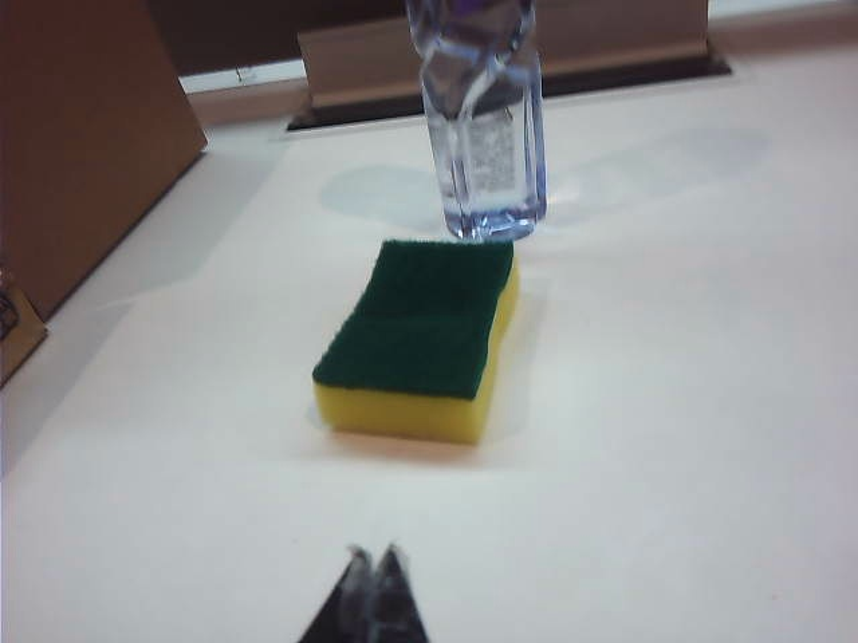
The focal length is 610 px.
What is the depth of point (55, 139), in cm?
37.6
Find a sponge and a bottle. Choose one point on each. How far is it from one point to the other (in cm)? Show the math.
Sponge: pixel (406, 369), depth ≈ 24.2 cm
Bottle: pixel (480, 79), depth ≈ 29.4 cm
Gap across the image ≈ 13.9 cm
Depth gap = 29.4 − 24.2 = 5.2 cm
Distance = √(gap across the image² + depth gap²) = √(13.9² + 5.2²) = 14.8 cm
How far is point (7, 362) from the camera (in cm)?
32.7
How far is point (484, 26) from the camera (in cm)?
28.0
